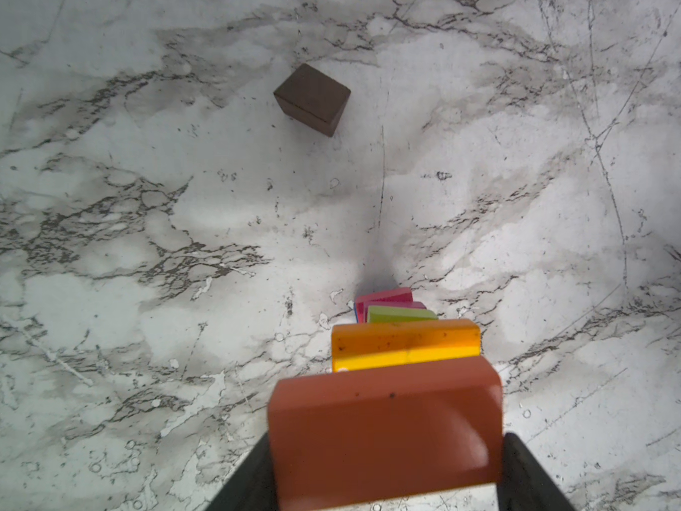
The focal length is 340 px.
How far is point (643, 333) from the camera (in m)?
0.227
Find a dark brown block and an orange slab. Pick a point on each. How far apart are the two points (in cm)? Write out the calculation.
Dark brown block: at (312, 97), depth ≈ 16.9 cm
Orange slab: at (389, 432), depth ≈ 8.6 cm
Difference across the image ≈ 12.3 cm
Depth difference = 16.9 - 8.6 = 8.3 cm
Straight-line distance = √(difference across the image² + depth difference²) = √(12.3² + 8.3²) = 14.8 cm
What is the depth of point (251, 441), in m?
0.201
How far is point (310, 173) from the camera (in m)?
0.191
